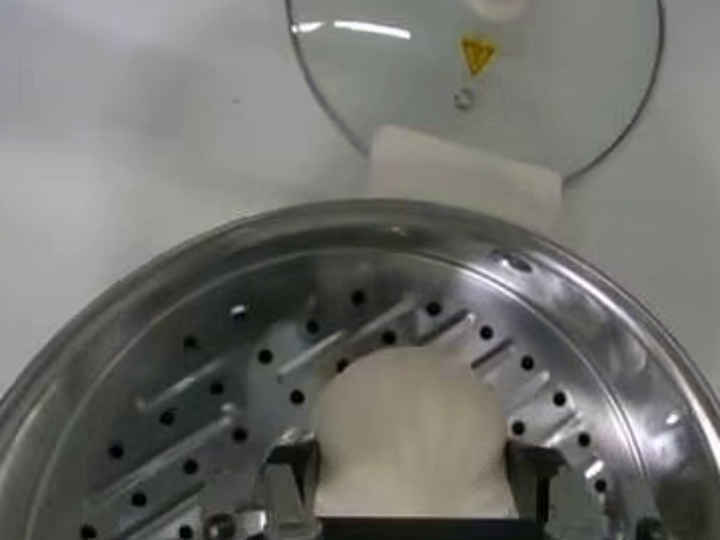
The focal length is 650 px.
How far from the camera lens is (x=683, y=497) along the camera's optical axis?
26.0 centimetres

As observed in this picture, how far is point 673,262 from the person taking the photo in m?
0.483

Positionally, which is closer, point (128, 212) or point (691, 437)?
point (691, 437)

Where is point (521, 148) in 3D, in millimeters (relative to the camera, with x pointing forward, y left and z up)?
(479, -119, 89)

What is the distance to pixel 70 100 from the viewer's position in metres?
0.452

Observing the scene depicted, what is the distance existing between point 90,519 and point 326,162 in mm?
278

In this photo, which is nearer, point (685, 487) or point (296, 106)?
point (685, 487)

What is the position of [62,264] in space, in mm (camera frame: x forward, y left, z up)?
(436, 195, 4)

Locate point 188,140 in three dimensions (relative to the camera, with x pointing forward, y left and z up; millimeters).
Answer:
(457, 117, 88)

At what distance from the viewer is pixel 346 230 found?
24.3 centimetres

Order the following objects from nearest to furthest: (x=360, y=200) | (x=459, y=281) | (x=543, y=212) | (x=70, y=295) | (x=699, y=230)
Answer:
(x=360, y=200)
(x=543, y=212)
(x=459, y=281)
(x=70, y=295)
(x=699, y=230)

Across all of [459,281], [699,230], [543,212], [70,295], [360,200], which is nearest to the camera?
[360,200]

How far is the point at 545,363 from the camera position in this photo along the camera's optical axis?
305 millimetres

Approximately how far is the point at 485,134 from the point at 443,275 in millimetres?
207

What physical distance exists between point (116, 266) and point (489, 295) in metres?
0.263

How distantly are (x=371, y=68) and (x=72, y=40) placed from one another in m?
0.206

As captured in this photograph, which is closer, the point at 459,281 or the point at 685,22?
the point at 459,281

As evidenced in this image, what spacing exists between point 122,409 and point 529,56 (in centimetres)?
37.8

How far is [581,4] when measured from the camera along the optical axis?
499 mm

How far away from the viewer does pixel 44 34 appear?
45.7cm

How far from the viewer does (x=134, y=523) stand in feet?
0.905

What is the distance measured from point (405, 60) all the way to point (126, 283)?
0.322 m

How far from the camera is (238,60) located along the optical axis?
46.8cm
